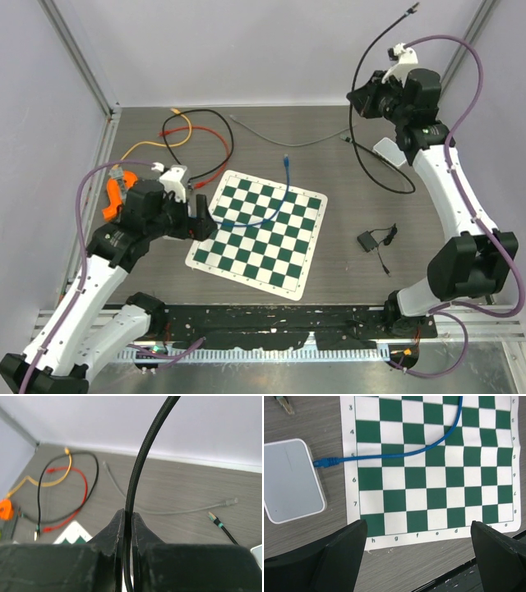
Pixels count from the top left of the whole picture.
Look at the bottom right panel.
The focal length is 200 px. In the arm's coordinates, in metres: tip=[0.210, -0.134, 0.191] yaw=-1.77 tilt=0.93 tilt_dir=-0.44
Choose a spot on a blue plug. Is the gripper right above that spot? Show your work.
Blue plug: at (325, 462)
Going straight down, the gripper lands at: (386, 513)
Offset right in the picture ≈ -0.087 m
Offset up in the picture ≈ 0.073 m
Picture right, in the arm's axes = (cos(yaw), sin(yaw)) = (cos(-1.77), sin(-1.77)) = (-0.198, -0.980)
Picture up, in the arm's axes = (-sin(yaw), cos(yaw)) = (0.980, -0.198)
Move = offset right × picture right + offset up × picture up = -0.087 × (-0.198, -0.980) + 0.073 × (0.980, -0.198) = (0.089, 0.071) m
Goal = tip + move = (0.210, -0.134) + (0.089, 0.071) = (0.299, -0.063) m
Distance to move = √(0.089² + 0.071²) = 0.114 m
Lined up (within 0.02 m)? 0.114 ≥ 0.02, so no
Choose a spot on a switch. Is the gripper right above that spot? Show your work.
Switch: at (285, 481)
Going straight down, the gripper lands at: (386, 513)
Offset right in the picture ≈ -0.135 m
Offset up in the picture ≈ 0.044 m
Picture right, in the arm's axes = (cos(yaw), sin(yaw)) = (cos(-1.77), sin(-1.77)) = (-0.198, -0.980)
Picture up, in the arm's axes = (-sin(yaw), cos(yaw)) = (0.980, -0.198)
Move = offset right × picture right + offset up × picture up = -0.135 × (-0.198, -0.980) + 0.044 × (0.980, -0.198) = (0.070, 0.124) m
Goal = tip + move = (0.210, -0.134) + (0.070, 0.124) = (0.280, -0.010) m
Distance to move = √(0.070² + 0.124²) = 0.142 m
Lined up (within 0.02 m)? 0.142 ≥ 0.02, so no
